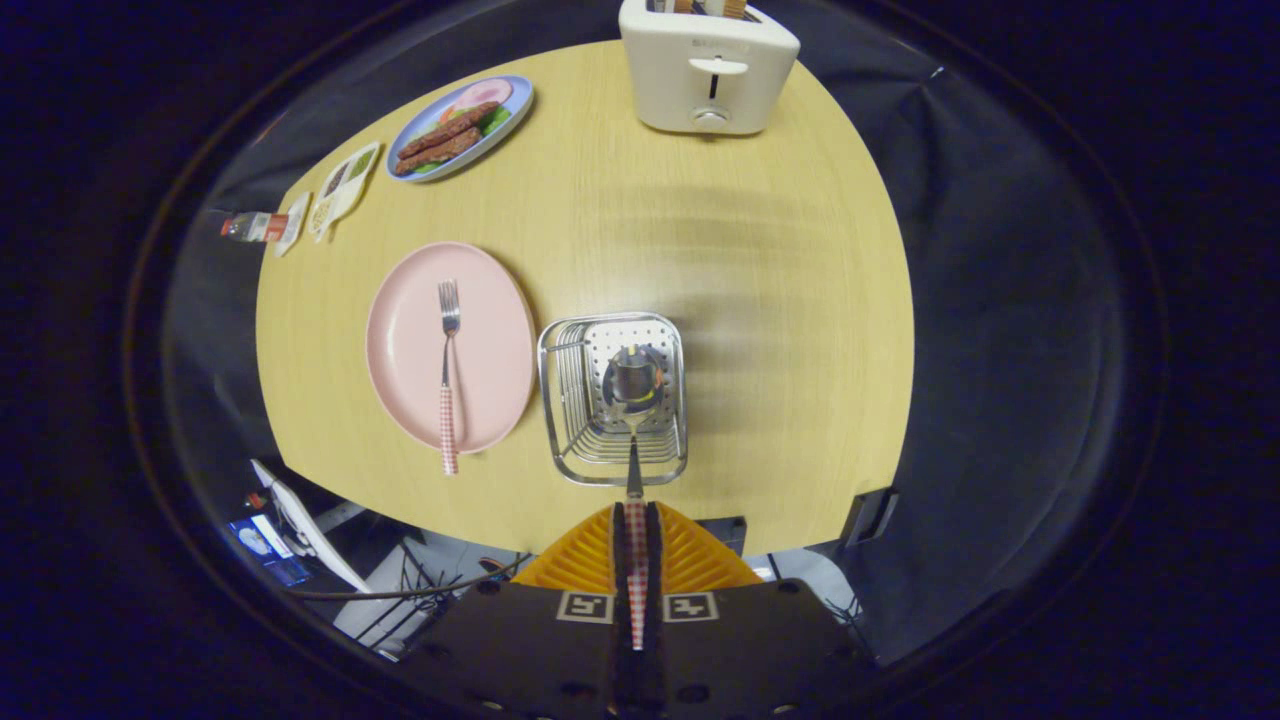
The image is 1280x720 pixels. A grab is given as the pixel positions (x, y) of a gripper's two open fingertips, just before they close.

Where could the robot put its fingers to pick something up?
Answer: [[659, 410], [703, 419]]

